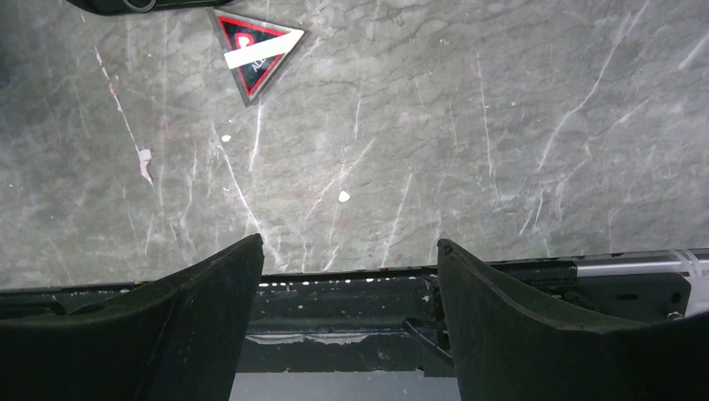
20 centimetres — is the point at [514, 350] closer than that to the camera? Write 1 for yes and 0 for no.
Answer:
1
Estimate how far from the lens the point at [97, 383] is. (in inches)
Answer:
2.4 inches
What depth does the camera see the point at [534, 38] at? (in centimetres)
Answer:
23.5 centimetres
